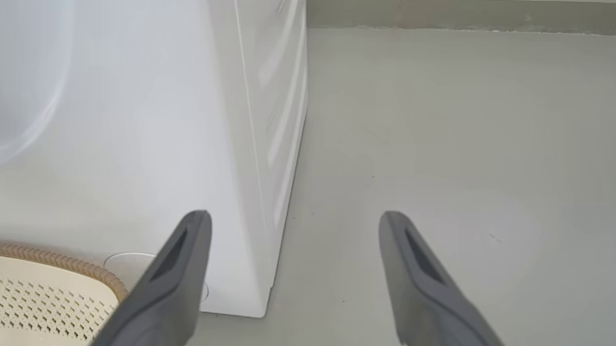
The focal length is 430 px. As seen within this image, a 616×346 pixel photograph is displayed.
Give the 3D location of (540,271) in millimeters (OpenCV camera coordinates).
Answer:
(295, 126, 552)

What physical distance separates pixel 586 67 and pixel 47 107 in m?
1.000

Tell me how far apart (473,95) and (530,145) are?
164 millimetres

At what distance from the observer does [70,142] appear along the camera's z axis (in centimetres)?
30.8

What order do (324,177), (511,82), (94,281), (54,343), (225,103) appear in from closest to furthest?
(225,103)
(94,281)
(54,343)
(324,177)
(511,82)

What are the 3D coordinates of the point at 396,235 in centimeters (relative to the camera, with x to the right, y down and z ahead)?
(2.0, 1.4, 9.7)

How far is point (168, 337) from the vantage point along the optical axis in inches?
2.94

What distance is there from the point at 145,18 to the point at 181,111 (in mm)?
63

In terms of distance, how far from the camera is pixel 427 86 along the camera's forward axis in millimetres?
877

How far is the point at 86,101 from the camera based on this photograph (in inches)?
10.98

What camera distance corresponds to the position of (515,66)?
36.47 inches

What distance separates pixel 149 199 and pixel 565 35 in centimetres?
105.1

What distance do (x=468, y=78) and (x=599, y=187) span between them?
336 millimetres

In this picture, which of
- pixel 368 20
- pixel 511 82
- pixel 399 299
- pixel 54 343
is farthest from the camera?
pixel 368 20

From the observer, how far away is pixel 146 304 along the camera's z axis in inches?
2.91

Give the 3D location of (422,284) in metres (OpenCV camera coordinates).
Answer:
(0.022, 0.022, 0.084)

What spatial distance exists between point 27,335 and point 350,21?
940 millimetres

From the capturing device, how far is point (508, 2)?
1002mm

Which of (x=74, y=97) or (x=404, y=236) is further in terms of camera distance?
(x=74, y=97)

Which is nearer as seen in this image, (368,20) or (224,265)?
(224,265)

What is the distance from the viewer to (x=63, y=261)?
39.2 centimetres

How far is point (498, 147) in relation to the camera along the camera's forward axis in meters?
0.733

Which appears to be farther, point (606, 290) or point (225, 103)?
point (606, 290)
